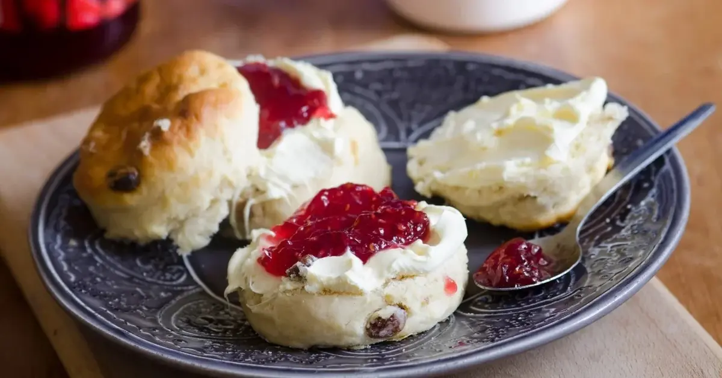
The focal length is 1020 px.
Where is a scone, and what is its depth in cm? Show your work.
Pixel: (351, 270)
Endpoints: (226, 292), (464, 251)
Span in the image = √((464 - 226)² + (292 - 251)²) = 242 px
Physical span ≈ 6.1 cm
Depth = focal length · physical span / span in the image = 1020 · 6.1 / 242 = 25.7 cm
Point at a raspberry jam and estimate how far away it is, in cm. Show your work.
Pixel: (344, 227)
Endpoints: (263, 250), (423, 212)
Span in the image = √((423 - 263)² + (250 - 212)²) = 164 px
Physical span ≈ 4.3 cm
Depth = focal length · physical span / span in the image = 1020 · 4.3 / 164 = 26.7 cm
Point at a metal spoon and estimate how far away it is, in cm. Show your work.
Pixel: (600, 192)
Endpoints: (513, 290), (706, 103)
Span in the image = √((706 - 513)² + (290 - 103)²) = 269 px
Physical span ≈ 7.8 cm
Depth = focal length · physical span / span in the image = 1020 · 7.8 / 269 = 29.6 cm
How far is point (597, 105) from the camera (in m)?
0.31
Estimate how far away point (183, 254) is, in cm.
30.2
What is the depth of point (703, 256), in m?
0.30
